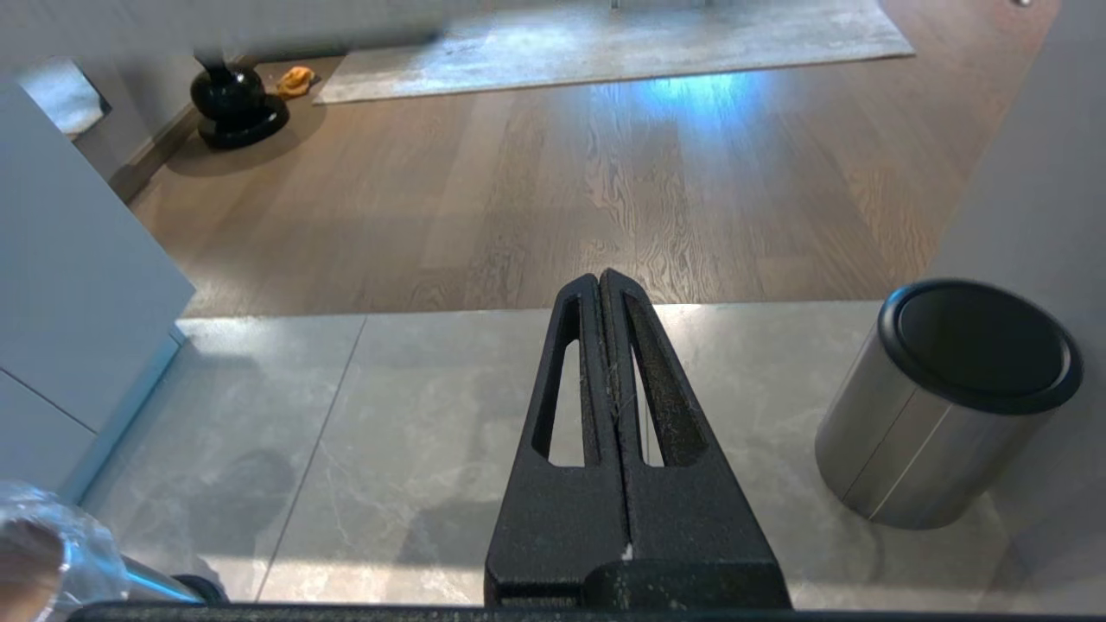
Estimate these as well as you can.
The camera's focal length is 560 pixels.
Operator: Tell me if the steel cylinder is wider than 53 centimetres. True or false?
Robot: false
Operator: Estimate the actual length of the steel cylinder. Use cm. No need to be exact. Write numbers in words.
Robot: thirty-five centimetres
Operator: Depth of the steel cylinder from the viewer, in cm? No need to be exact. Write numbers in words.
Robot: sixty-one centimetres
